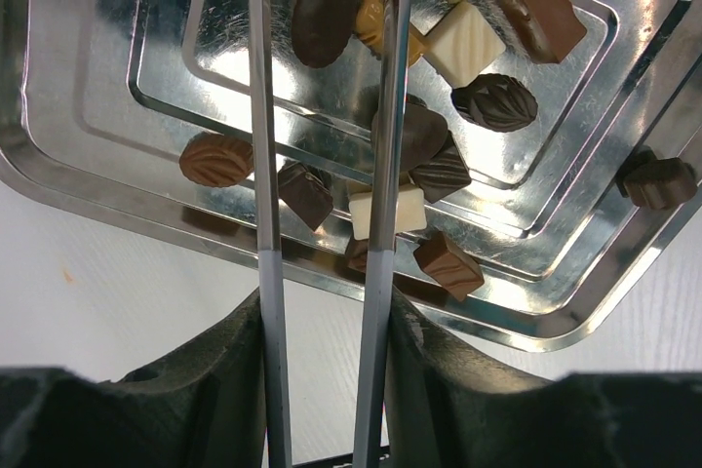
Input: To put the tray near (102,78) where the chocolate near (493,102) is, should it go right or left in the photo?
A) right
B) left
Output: A)
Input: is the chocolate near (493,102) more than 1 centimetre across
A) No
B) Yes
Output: B)
